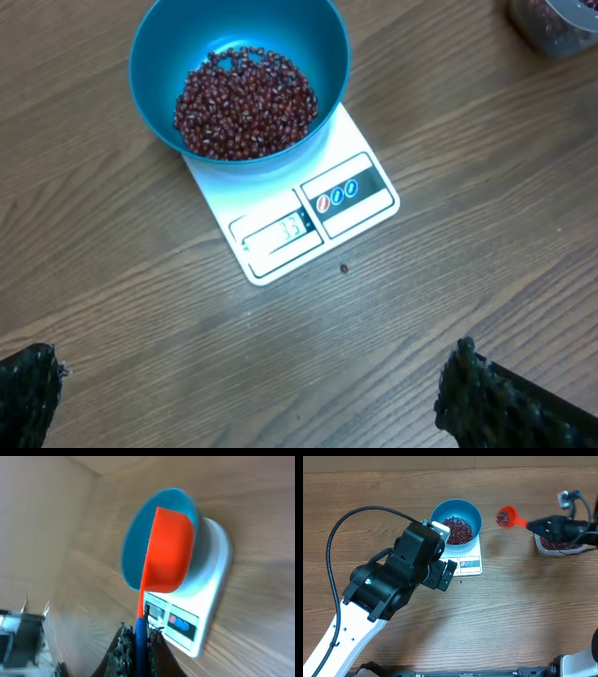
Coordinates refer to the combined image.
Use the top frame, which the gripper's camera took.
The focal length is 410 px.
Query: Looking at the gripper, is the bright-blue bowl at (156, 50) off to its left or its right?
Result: left
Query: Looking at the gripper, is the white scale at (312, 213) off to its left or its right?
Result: right
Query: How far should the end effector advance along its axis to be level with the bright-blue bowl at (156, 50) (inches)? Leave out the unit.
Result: 11.6
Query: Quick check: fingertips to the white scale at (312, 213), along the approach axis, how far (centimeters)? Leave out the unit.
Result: 25.8
